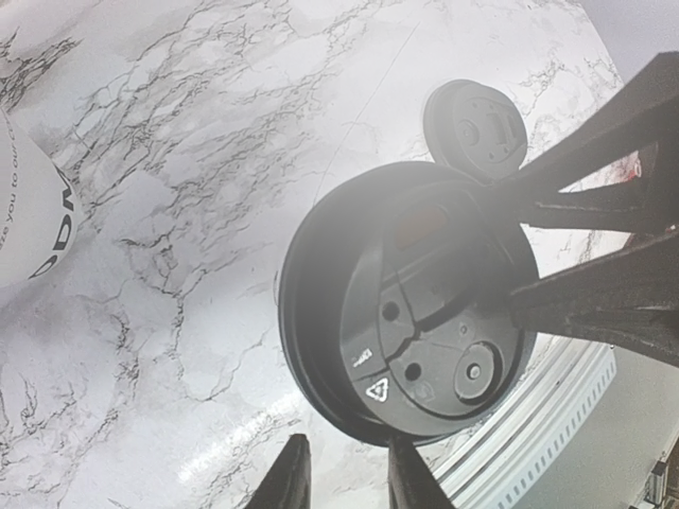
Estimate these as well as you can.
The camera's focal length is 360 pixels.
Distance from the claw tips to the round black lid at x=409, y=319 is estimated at 41 millimeters.
